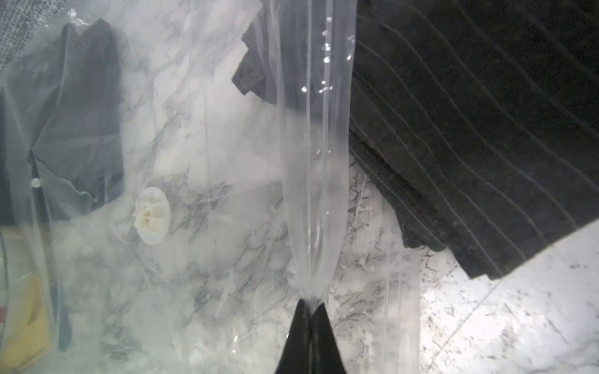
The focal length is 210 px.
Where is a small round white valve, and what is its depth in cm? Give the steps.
Position in the image: (152, 208)
Opposite edges: (147, 243), (156, 187)
Size in pixels = sqrt((156 - 147)^2 + (243 - 187)^2) = 57 px
Physical size: about 5.4 cm
Distance = focal length * physical size / size in pixels = 210 * 5.4 / 57 = 19.9 cm
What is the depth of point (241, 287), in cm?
17.3
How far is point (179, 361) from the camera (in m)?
0.197
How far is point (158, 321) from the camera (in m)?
0.206
